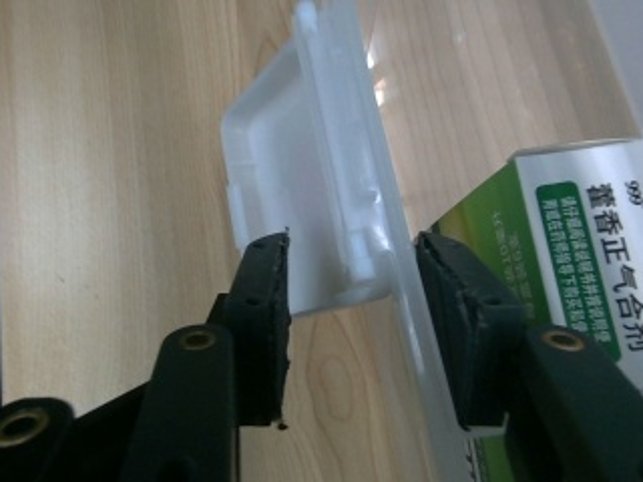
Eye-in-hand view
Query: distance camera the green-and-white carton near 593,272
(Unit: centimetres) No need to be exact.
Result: The depth is 9 centimetres.
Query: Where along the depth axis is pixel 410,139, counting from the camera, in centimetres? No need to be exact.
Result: It's 20 centimetres away.
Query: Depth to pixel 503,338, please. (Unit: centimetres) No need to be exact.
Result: The camera is 7 centimetres from pixel 503,338.
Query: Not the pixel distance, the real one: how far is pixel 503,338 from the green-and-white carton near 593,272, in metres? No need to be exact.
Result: It's about 0.03 metres.
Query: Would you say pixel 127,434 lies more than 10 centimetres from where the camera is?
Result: no
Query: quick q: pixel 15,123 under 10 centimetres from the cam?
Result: no
